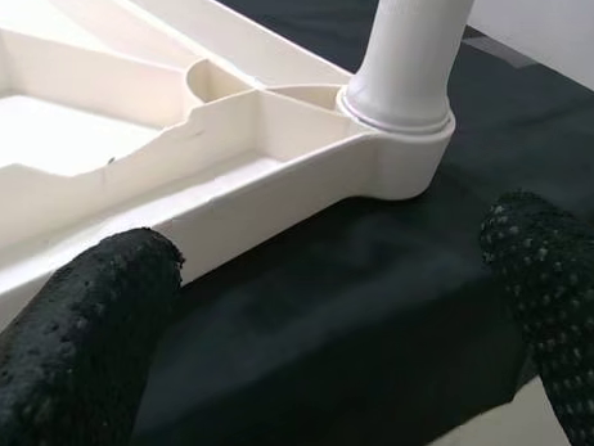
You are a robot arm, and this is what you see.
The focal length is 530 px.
Depth reading at point (277, 318)? -> It's 22.2 centimeters away.
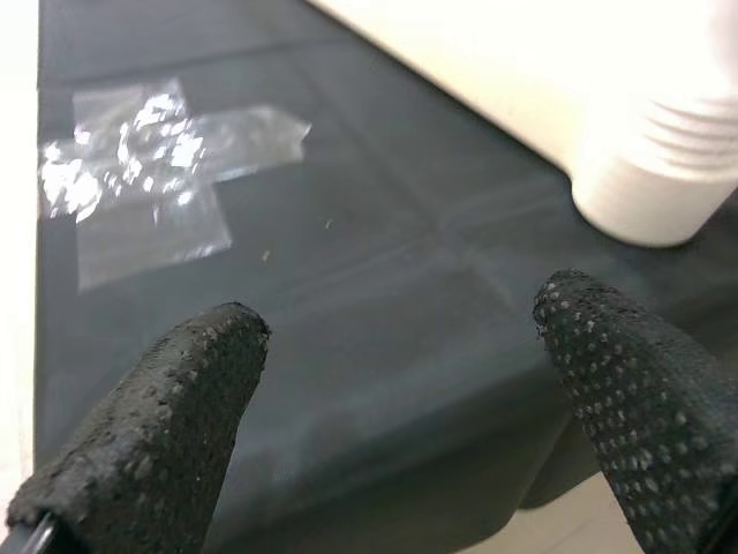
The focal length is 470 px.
Depth reading at point (211, 444)? -> It's 7.4 centimeters away.
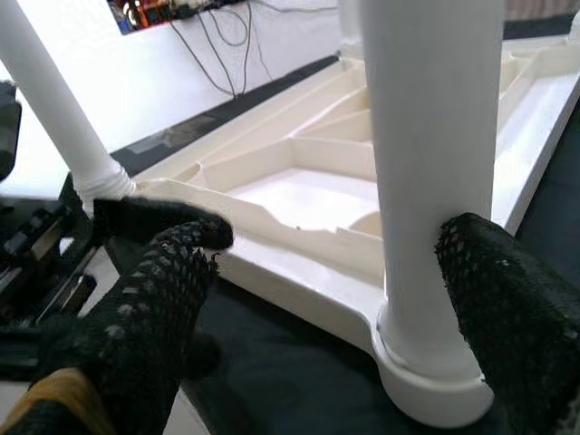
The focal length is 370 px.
Depth reading at point (412, 104)? -> It's 9.1 centimeters away.
